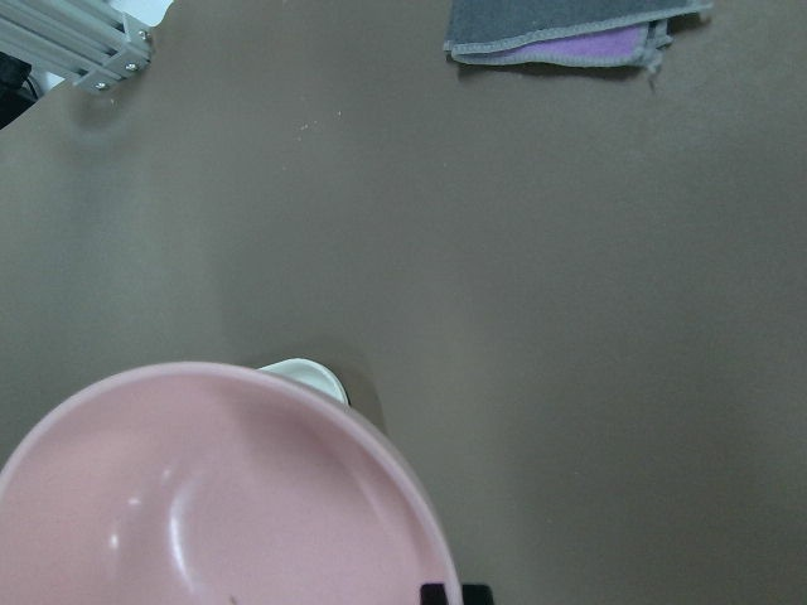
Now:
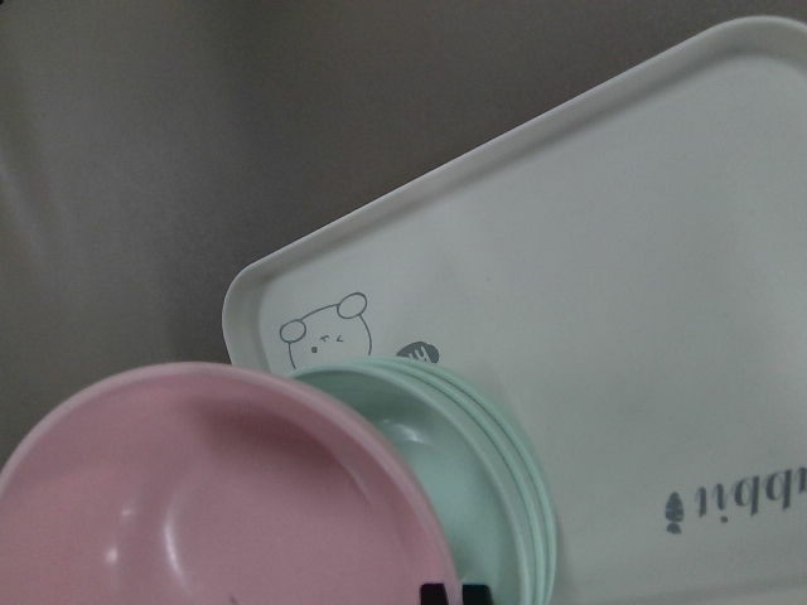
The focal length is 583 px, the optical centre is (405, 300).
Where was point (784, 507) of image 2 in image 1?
out of view
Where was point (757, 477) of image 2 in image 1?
out of view
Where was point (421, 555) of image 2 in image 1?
moved
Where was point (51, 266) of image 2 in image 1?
out of view
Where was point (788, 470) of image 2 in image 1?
out of view
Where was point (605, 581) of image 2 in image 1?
out of view
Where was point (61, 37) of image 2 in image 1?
out of view
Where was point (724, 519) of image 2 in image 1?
out of view
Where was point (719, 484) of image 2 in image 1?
out of view
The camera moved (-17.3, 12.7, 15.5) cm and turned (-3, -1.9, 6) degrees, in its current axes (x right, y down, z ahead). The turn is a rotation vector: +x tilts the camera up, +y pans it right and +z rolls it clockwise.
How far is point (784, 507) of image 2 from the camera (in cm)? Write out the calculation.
In image 1: out of view, so can't triangulate
Estimated depth ≈ 22.3 cm
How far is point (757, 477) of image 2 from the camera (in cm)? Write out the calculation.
In image 1: out of view, so can't triangulate
Estimated depth ≈ 22.7 cm
